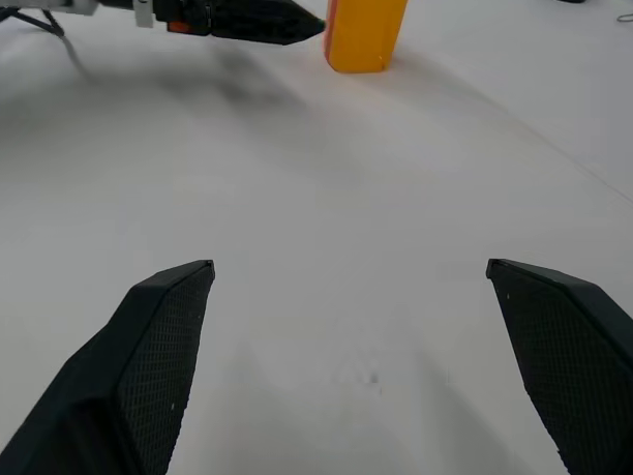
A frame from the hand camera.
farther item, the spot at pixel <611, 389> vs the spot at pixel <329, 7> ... spot at pixel <329, 7>
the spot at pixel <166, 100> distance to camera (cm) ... 28.7
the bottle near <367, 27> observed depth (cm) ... 31.3
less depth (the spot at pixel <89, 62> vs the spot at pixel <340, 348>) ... spot at pixel <340, 348>
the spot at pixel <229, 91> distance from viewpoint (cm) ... 30.4
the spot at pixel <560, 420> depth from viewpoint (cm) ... 7.5
